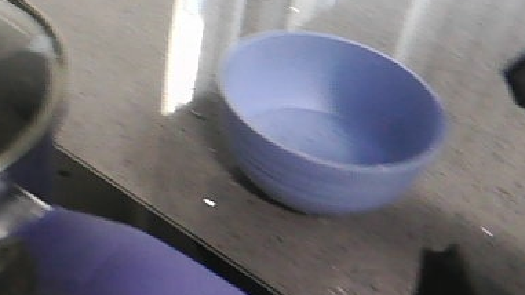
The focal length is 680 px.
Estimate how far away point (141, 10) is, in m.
0.613
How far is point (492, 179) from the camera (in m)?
0.501
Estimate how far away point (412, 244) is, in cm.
43.3
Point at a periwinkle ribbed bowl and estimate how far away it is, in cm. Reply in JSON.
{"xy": [331, 126], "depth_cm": 49.7}
